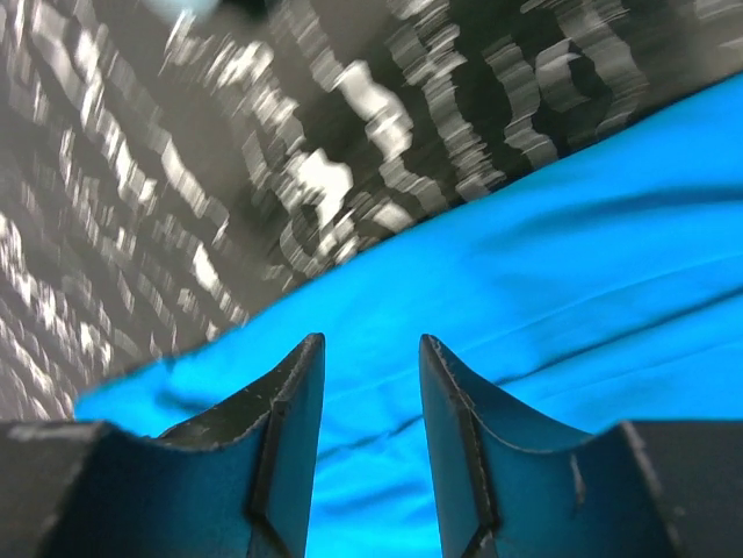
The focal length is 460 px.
distance left right from fingers to the blue cloth @ (558, 290)?
[A] right: 9 cm [B] left: 9 cm
-> [A] right: 9 cm
What's the distance to the blue cloth @ (558, 290) from the camera position?
[A] 40 cm [B] 23 cm [C] 69 cm [D] 13 cm
-> [B] 23 cm
